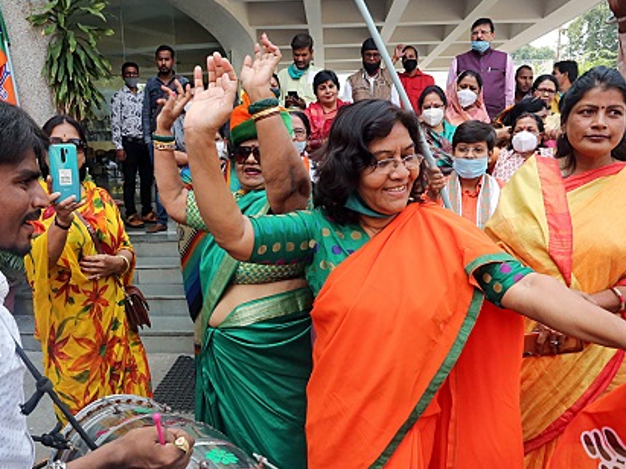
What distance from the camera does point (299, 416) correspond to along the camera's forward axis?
1887 mm

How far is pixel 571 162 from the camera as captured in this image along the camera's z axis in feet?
7.39

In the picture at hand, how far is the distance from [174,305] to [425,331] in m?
4.22

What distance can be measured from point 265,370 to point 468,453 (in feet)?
2.26

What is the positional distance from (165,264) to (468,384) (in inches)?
179

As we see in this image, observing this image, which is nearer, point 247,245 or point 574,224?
point 247,245

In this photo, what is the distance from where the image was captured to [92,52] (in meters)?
5.52

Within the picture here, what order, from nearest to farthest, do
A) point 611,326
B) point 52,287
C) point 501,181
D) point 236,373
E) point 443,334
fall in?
point 611,326 → point 443,334 → point 236,373 → point 52,287 → point 501,181

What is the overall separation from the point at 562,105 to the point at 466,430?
1292mm

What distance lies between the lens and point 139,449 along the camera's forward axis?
100 cm

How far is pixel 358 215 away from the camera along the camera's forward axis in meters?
1.81

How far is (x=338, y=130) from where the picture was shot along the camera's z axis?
1.77 metres

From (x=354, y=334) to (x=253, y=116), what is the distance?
75cm

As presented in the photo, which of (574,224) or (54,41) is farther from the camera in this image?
(54,41)

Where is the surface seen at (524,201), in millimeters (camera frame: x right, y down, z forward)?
(771, -117, 2097)

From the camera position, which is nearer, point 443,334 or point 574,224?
point 443,334

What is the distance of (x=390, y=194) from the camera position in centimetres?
173

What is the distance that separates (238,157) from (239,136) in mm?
82

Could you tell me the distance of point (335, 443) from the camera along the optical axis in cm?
163

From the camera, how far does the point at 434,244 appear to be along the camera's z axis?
5.51ft

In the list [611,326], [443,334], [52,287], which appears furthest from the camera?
[52,287]

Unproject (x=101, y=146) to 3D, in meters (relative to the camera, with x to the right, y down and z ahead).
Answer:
(-3.37, -1.38, 9.28)

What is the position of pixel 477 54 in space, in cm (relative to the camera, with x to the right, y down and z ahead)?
(177, -193, 629)
